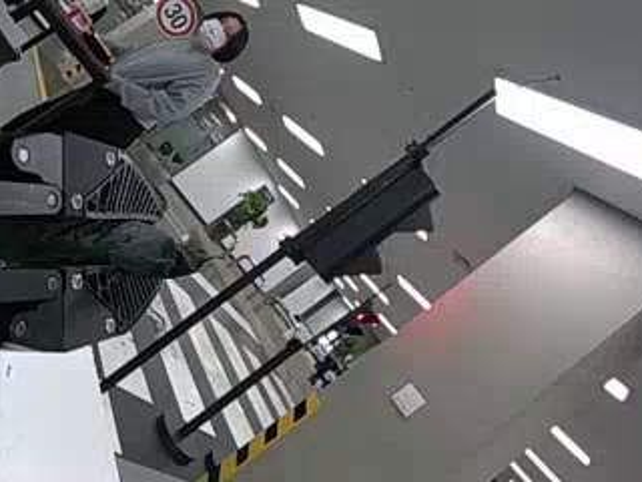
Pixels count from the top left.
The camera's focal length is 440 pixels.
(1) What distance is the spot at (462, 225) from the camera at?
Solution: 4.17 m
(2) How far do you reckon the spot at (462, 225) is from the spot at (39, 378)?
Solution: 4.07 m
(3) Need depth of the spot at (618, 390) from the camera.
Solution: 3.59 m
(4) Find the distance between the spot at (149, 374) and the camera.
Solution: 2.68 m
